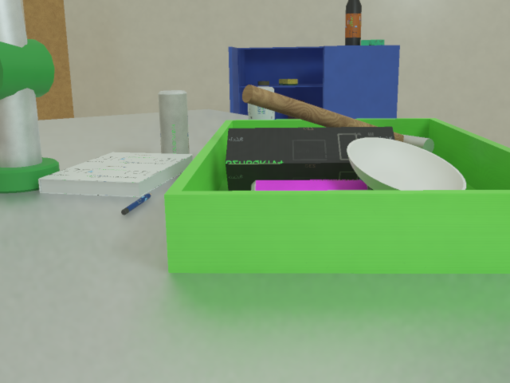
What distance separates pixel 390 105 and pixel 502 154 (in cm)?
197.8

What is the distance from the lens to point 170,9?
13.943ft

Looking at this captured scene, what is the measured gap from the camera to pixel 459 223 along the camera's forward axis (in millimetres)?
496

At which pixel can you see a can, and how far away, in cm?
(174, 121), 102.1 cm

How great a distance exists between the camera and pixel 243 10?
13.704ft

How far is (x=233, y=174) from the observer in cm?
72.5

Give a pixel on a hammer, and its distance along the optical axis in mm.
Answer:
[316, 114], 813 mm

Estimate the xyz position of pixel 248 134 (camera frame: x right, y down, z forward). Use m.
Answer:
(-0.009, -0.076, 0.745)

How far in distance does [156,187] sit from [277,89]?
213.2cm

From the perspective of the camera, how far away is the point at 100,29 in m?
4.36

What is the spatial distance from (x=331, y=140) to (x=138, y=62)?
12.814ft

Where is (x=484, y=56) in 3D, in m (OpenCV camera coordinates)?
(1.653, -0.971, 4.013)

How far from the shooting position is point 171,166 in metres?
0.92

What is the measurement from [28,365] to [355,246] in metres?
0.28

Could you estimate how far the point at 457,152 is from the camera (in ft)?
2.92

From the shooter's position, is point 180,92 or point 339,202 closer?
point 339,202

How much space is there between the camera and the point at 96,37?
4.38m

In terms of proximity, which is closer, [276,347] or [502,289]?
[276,347]

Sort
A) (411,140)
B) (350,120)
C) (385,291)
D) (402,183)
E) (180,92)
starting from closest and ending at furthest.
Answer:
(385,291) → (402,183) → (350,120) → (411,140) → (180,92)
